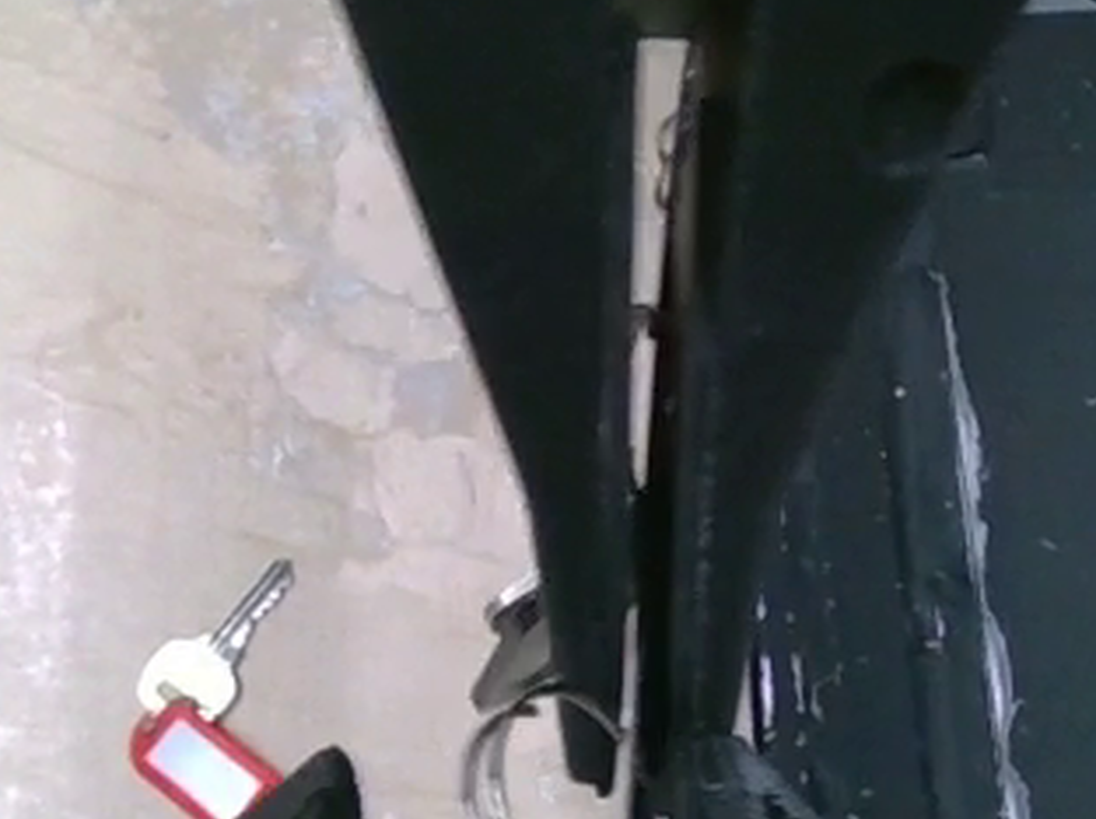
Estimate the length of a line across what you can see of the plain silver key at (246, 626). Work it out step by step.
Physical span ~ 4.8 cm
Endpoints: (167, 706), (293, 579)
Span in pixels = sqrt((293 - 167)**2 + (706 - 579)**2) = 179 px
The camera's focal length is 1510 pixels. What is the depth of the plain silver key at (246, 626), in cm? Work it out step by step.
Distance = focal length * physical span / span in pixels = 1510 * 4.8 / 179 = 40.5 cm
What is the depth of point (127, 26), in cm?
48.4
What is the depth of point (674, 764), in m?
0.149
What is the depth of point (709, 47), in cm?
10.4
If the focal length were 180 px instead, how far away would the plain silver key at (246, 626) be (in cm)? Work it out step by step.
Distance = focal length * physical span / span in pixels = 180 * 4.8 / 179 = 4.8 cm
